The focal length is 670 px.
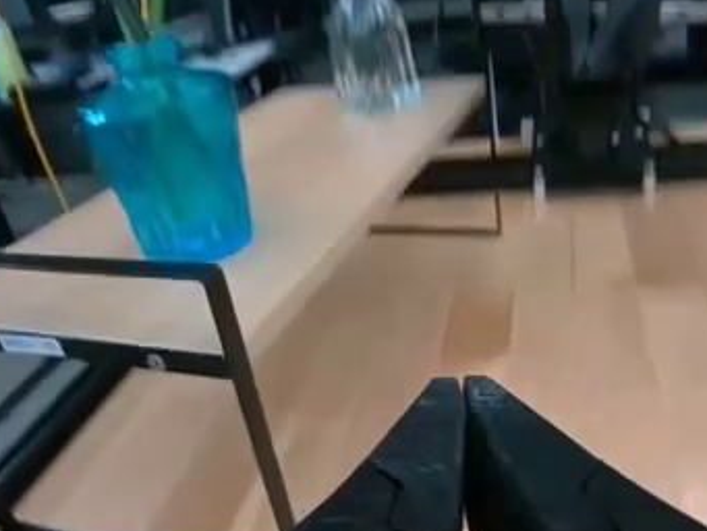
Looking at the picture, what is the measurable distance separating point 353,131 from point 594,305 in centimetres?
22.2

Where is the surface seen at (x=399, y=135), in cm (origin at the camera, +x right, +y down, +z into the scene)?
(3.2, -8.8, 46.4)

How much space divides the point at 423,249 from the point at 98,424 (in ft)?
1.052

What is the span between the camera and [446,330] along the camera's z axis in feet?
1.668

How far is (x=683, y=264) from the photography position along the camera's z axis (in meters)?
0.533

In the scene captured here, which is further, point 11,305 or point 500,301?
point 500,301

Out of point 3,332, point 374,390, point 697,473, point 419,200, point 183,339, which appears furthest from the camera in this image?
point 419,200

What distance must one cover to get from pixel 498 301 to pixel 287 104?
250 millimetres

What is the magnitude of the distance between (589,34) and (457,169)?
0.301m

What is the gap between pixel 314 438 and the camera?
0.424 m

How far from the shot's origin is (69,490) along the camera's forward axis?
1.373 ft

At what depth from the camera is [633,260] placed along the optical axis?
553 millimetres

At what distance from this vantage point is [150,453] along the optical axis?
0.439 metres

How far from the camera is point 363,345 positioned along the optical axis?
0.510m

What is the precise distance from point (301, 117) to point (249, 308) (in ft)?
0.995

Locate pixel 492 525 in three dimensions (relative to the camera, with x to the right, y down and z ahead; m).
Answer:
(0.017, 0.032, 0.080)

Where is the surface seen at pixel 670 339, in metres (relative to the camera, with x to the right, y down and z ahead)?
(0.218, 0.051, 0.450)

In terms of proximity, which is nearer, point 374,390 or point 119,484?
point 119,484

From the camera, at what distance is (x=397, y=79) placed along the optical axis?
0.519 metres

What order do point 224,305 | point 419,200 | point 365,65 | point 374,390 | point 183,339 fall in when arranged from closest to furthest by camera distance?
point 224,305 < point 183,339 < point 374,390 < point 365,65 < point 419,200

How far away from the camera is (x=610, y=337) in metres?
0.464

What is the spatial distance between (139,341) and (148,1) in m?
0.154

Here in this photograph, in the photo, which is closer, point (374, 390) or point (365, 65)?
point (374, 390)
